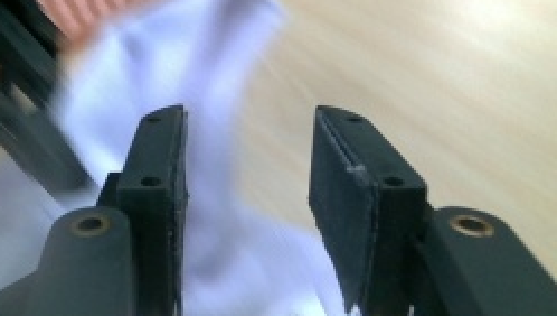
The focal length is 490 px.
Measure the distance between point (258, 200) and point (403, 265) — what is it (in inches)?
7.09

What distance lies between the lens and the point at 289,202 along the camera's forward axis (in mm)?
254

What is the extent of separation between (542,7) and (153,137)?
302 mm

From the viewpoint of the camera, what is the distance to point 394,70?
0.992 ft

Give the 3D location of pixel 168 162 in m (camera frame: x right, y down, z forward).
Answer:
(-0.018, 0.001, 0.080)

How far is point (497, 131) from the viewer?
260 mm

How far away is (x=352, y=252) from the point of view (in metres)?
0.086

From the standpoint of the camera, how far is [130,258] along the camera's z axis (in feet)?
0.204

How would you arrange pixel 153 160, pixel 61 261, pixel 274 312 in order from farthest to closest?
pixel 274 312
pixel 153 160
pixel 61 261

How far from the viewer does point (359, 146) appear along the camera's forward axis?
88 mm

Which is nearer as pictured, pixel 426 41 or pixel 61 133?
pixel 61 133

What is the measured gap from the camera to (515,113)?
265mm

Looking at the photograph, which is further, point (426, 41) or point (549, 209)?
point (426, 41)

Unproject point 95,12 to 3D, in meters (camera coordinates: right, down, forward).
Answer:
(-0.156, -0.124, 0.390)

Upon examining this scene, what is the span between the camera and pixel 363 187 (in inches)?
3.09

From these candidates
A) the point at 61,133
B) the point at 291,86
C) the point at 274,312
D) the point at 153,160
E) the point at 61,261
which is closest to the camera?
the point at 61,261

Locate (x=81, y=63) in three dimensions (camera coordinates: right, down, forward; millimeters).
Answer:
(-162, -77, 379)

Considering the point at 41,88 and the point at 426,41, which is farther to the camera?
the point at 426,41

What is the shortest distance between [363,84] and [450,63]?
0.050 metres

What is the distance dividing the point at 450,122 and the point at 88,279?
24.2 cm

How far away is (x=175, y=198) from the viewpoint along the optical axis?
0.253ft

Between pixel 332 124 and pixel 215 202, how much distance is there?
0.173 meters

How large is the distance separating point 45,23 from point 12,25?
1.4cm
